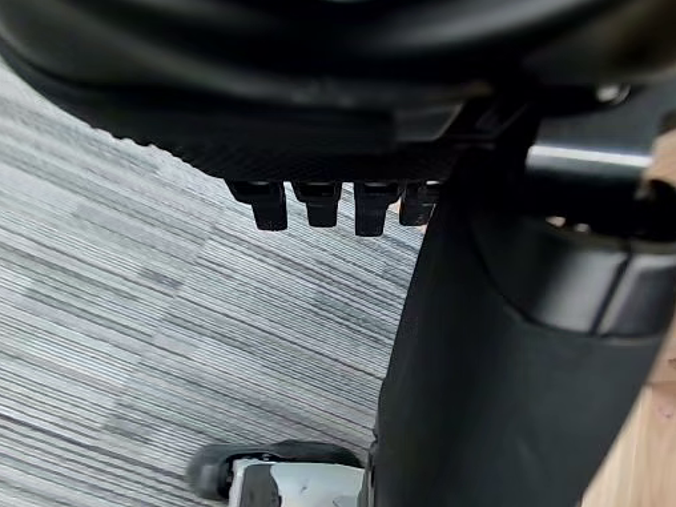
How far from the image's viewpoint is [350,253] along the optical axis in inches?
22.02

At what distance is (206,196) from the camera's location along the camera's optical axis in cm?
54.1

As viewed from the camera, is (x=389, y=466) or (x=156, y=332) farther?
(x=156, y=332)

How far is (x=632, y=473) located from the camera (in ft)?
1.56

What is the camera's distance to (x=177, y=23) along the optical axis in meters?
0.04

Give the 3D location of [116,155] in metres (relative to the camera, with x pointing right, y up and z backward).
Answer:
(-0.281, 0.123, -0.532)

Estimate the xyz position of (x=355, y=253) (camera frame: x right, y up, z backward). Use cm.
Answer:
(2.6, -0.1, -56.1)

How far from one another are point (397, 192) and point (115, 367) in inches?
18.07

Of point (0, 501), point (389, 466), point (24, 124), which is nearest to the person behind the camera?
point (389, 466)

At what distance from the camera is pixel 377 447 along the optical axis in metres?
0.07

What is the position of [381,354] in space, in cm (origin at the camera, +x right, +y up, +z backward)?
(5.9, -13.6, -52.2)

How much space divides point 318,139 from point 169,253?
0.50 metres

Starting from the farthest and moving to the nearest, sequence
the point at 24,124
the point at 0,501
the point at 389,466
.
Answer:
the point at 24,124 → the point at 0,501 → the point at 389,466

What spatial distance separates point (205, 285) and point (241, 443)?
0.652 feet

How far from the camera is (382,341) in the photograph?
20.79 inches

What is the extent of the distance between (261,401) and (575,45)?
492 mm

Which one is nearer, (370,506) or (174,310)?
(370,506)

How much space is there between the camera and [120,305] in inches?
18.89

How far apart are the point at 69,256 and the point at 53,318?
75mm

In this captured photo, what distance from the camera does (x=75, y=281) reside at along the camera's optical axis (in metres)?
0.48

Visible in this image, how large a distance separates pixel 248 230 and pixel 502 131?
1.650 ft

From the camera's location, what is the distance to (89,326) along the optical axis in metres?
0.47

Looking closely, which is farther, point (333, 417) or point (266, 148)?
point (333, 417)
